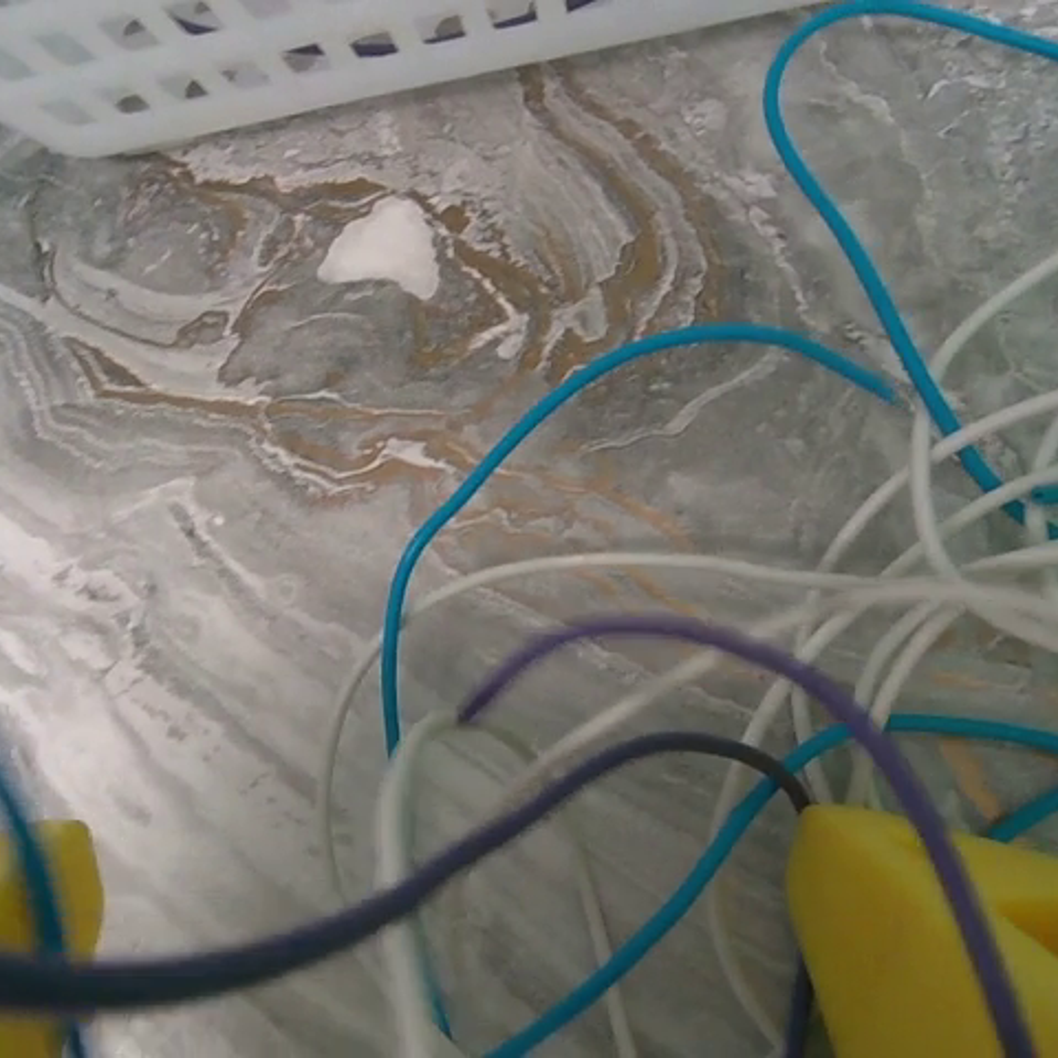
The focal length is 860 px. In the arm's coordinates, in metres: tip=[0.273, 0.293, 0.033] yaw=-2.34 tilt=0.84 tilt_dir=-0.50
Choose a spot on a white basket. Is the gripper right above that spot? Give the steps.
White basket: pixel (91, 78)
Going straight down, the gripper lands at: (477, 855)
Offset right in the image ~ -0.056 m
Offset up in the image ~ 0.121 m
Image right, in the arm's axes = (cos(yaw), sin(yaw)) = (cos(-2.34), sin(-2.34)) = (-0.696, -0.718)
Image up, in the arm's axes = (-sin(yaw), cos(yaw)) = (0.718, -0.696)
Move = offset right * image right + offset up * image up = -0.056 * (-0.696, -0.718) + 0.121 * (0.718, -0.696) = (0.126, -0.044) m
Target = tip + move = (0.273, 0.293) + (0.126, -0.044) = (0.399, 0.249) m
Distance to move = sqrt(0.126**2 + (-0.044)**2) = 0.133 m
Lined up (within 0.02 m)? 0.133 >= 0.02, so no
